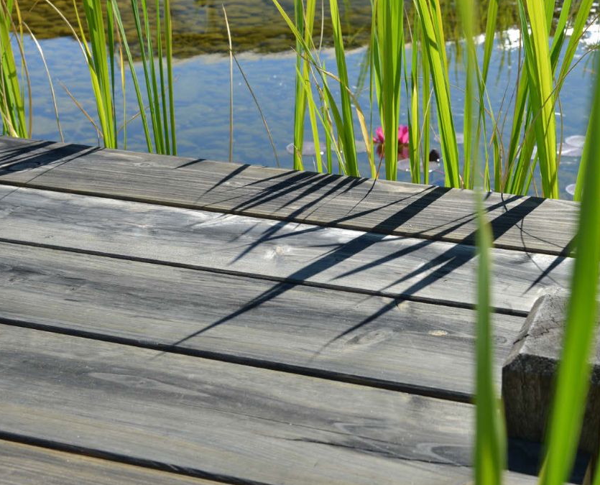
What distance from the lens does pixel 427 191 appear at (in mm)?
1290

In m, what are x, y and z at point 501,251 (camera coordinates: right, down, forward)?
(0.27, 0.01, 1.10)

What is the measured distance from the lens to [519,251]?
110cm

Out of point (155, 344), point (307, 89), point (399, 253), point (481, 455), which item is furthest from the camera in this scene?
point (307, 89)

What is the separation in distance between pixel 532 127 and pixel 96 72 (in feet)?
2.64

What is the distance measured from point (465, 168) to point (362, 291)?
1.08 ft

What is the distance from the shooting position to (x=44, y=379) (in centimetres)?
82

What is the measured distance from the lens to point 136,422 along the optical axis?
75 cm

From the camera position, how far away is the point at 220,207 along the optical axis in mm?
1233

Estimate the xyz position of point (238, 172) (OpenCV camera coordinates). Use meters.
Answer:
(-0.11, -0.12, 1.38)

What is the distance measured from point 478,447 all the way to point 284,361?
58 cm

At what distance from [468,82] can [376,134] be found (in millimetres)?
2298

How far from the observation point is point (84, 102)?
3285 millimetres

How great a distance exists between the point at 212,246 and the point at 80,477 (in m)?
0.48

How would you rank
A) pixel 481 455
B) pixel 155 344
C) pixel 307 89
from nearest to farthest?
1. pixel 481 455
2. pixel 155 344
3. pixel 307 89

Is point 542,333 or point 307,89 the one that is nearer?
point 542,333

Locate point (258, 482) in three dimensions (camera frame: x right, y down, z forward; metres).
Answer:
(-0.04, 0.20, 0.68)

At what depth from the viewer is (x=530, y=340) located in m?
0.72

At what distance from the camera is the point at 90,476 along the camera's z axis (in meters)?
0.68

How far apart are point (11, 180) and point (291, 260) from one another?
0.55 metres

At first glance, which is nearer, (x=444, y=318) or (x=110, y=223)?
(x=444, y=318)

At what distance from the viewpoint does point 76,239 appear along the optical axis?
114cm

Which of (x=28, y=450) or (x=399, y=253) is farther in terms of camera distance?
(x=399, y=253)
